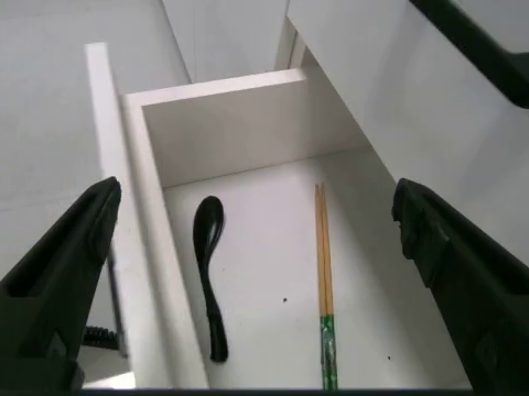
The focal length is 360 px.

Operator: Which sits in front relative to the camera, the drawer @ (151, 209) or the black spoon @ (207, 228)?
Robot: the drawer
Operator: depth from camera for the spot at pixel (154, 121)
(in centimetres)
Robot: 34.3 centimeters
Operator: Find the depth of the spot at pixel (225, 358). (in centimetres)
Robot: 34.0 centimeters
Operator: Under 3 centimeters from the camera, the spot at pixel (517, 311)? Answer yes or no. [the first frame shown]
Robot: no
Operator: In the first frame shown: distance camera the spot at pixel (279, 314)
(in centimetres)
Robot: 37.0 centimeters
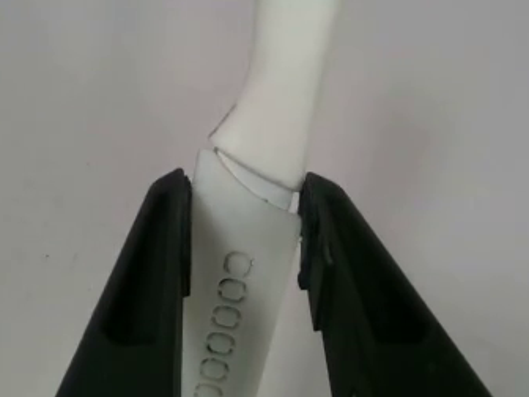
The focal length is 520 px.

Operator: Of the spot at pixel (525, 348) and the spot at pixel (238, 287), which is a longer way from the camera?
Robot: the spot at pixel (525, 348)
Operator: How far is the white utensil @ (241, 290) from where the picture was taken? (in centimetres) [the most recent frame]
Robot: 11.8 centimeters
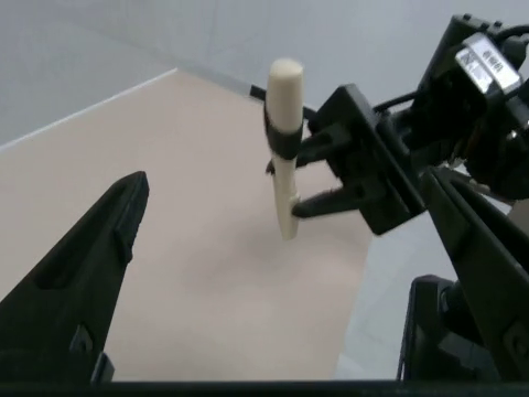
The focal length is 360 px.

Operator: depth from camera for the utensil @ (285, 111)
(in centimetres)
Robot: 16.7 centimeters
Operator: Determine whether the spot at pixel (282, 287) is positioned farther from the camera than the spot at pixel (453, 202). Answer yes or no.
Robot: yes
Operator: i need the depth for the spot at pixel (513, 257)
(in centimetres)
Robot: 9.2 centimeters
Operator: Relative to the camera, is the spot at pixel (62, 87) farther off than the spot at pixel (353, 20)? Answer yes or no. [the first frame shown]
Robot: yes
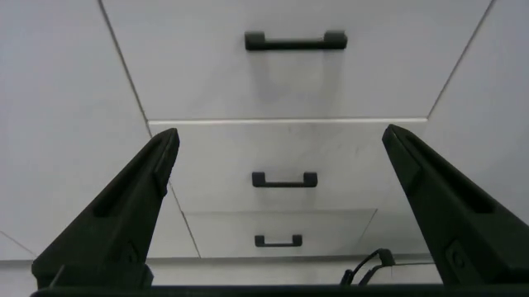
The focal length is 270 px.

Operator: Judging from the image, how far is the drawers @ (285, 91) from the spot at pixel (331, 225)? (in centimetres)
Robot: 31.6 centimeters
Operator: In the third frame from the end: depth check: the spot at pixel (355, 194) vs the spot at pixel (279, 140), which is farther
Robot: the spot at pixel (355, 194)
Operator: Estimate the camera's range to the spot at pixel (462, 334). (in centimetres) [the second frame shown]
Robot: 23.6 centimeters
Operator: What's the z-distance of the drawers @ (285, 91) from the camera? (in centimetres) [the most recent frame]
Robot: 33.3 centimeters
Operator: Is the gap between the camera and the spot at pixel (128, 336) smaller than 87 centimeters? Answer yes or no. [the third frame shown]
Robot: yes
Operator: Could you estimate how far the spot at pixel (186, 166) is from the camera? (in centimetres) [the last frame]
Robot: 42.0 centimeters
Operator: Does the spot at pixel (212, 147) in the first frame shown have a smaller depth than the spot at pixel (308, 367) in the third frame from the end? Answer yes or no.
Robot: no
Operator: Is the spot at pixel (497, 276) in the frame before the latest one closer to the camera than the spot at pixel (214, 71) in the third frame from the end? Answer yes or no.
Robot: yes
